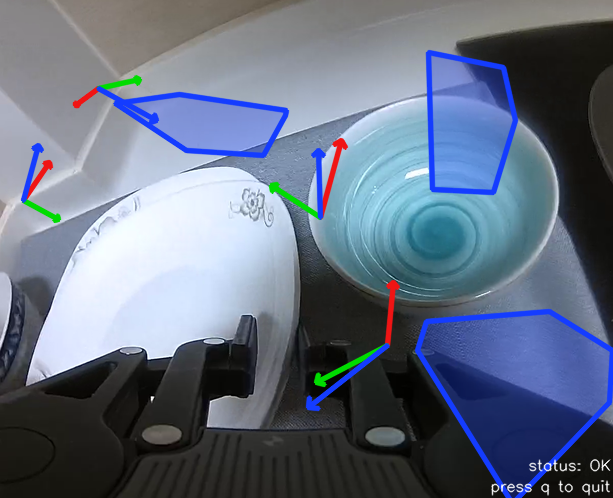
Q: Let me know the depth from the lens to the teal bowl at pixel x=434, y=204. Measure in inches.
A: about 8.2 inches
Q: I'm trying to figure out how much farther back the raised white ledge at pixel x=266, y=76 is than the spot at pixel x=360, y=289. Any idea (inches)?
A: about 8.0 inches
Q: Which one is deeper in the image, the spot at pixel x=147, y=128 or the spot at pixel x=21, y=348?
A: the spot at pixel x=147, y=128
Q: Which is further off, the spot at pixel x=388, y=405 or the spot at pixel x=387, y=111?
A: the spot at pixel x=387, y=111
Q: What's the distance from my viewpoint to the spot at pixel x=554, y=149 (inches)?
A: about 7.9 inches
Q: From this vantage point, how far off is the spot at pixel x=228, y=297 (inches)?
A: about 7.7 inches
